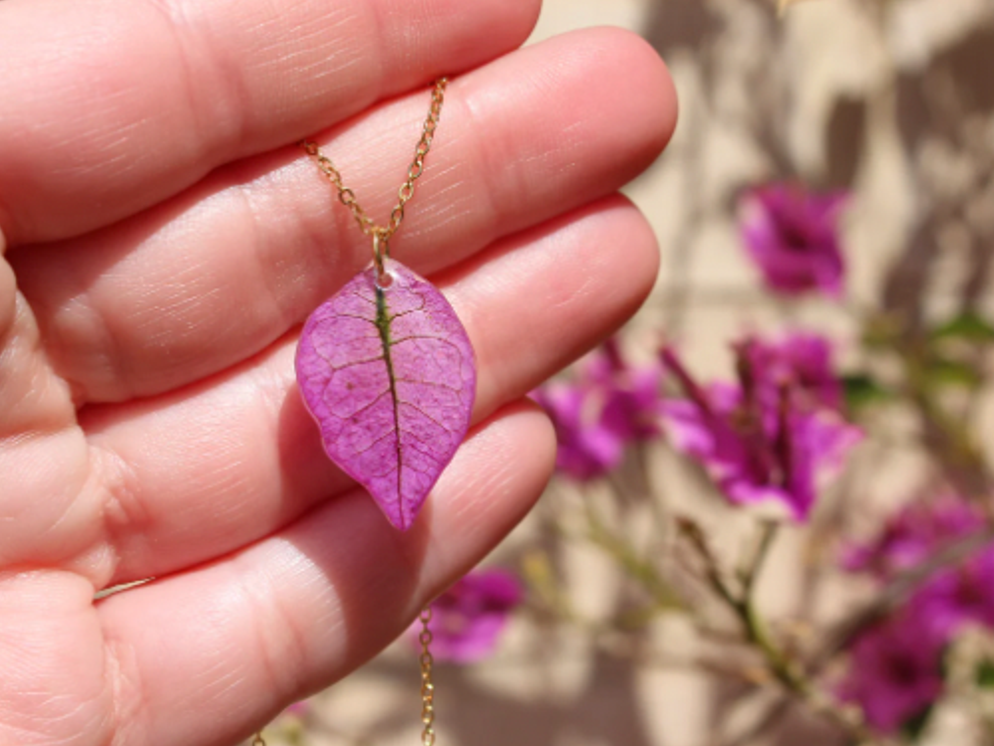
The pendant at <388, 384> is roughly 2 centimeters across.
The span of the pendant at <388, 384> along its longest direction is 3 centimeters.
